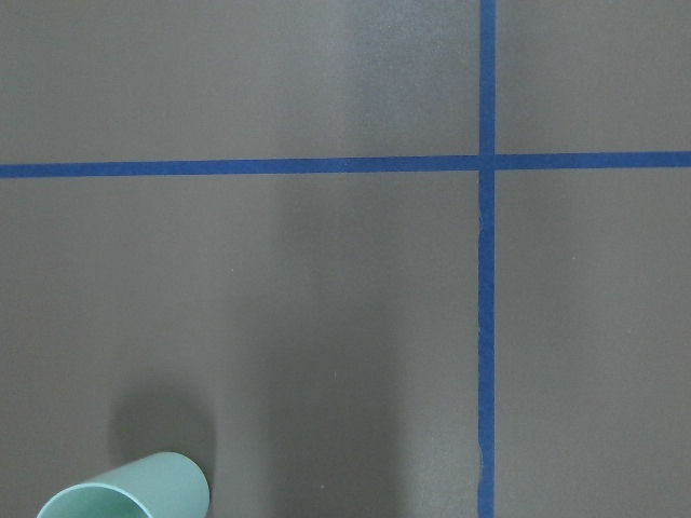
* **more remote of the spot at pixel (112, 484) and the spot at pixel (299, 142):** The spot at pixel (299, 142)
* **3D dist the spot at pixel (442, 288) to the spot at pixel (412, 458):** 11cm
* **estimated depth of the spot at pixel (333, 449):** 33cm
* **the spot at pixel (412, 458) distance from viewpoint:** 32cm
